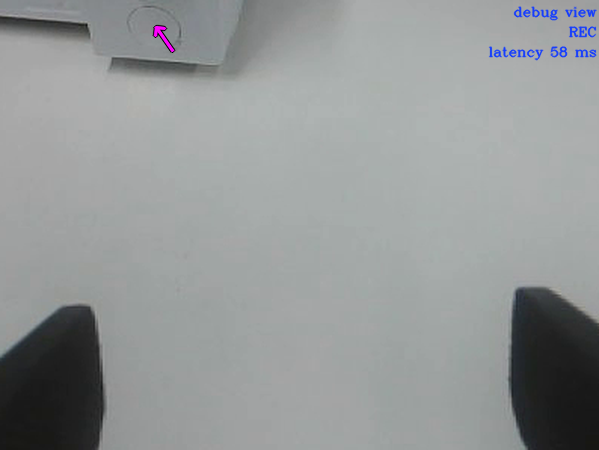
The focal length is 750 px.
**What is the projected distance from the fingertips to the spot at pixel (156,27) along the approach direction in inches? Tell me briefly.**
About 15.8 in along the axis.

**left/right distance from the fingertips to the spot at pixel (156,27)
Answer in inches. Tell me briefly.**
For the spot at pixel (156,27): 3.4 in left.

